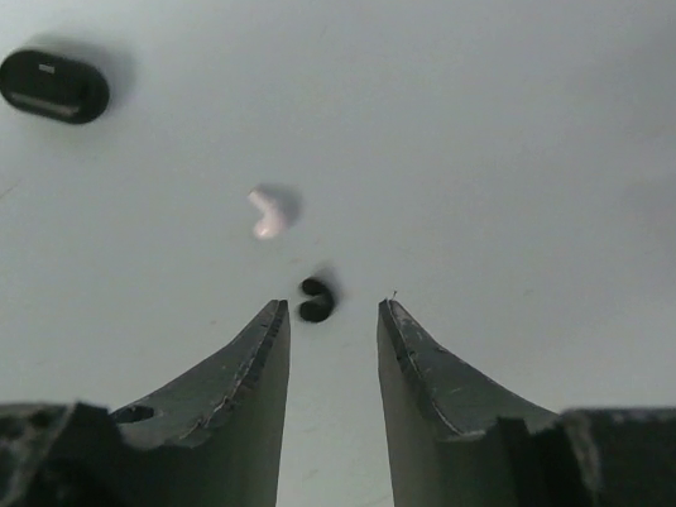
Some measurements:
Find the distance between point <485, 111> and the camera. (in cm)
About 33.1 cm.
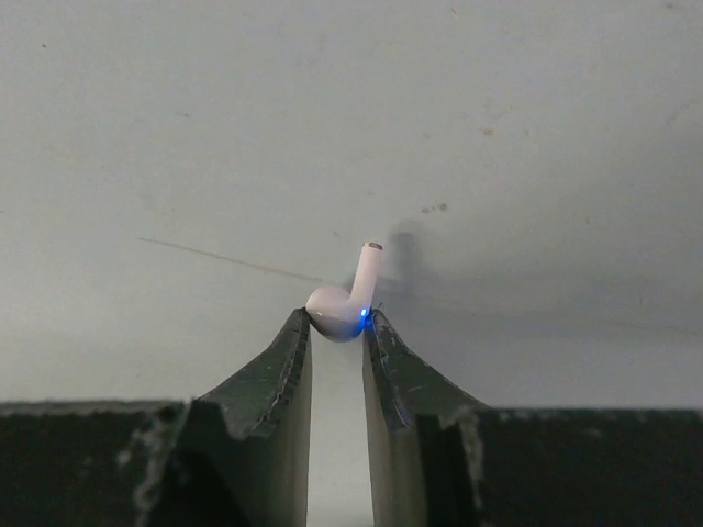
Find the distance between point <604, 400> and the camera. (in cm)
About 16.5 cm.
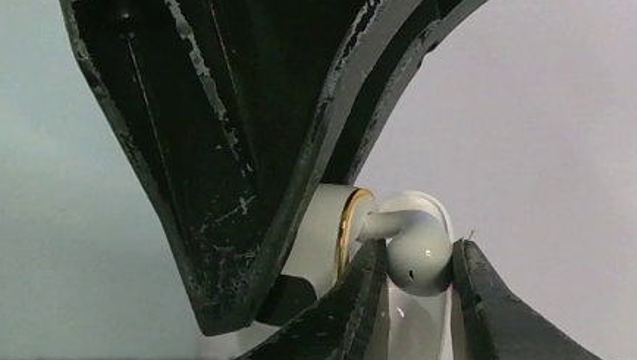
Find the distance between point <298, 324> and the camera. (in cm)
About 9.5 cm.
